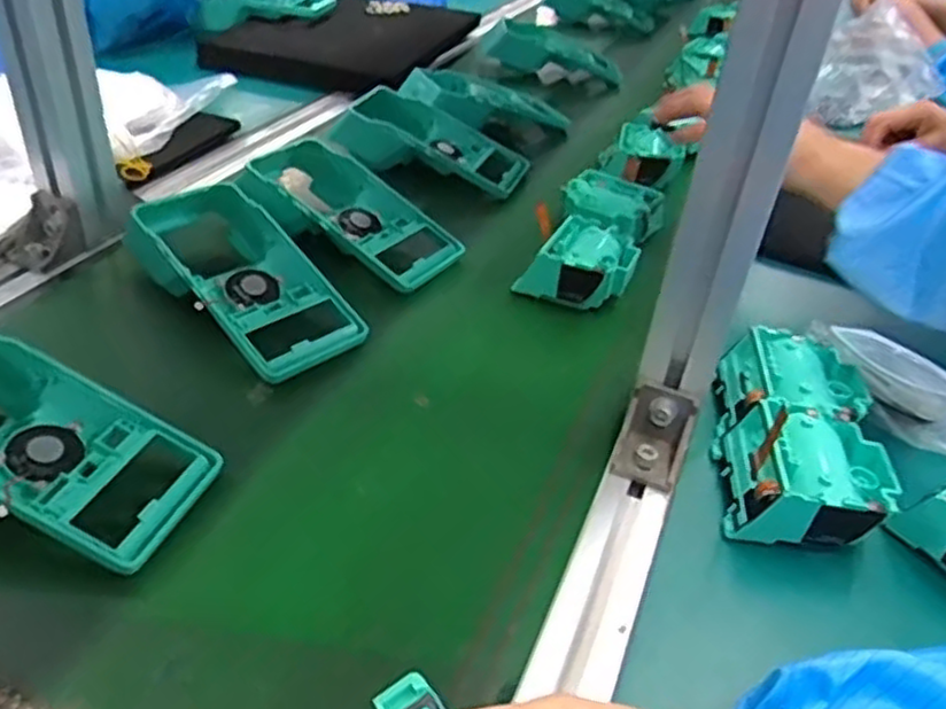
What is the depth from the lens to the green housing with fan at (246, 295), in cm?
53.0
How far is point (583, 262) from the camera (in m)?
0.556
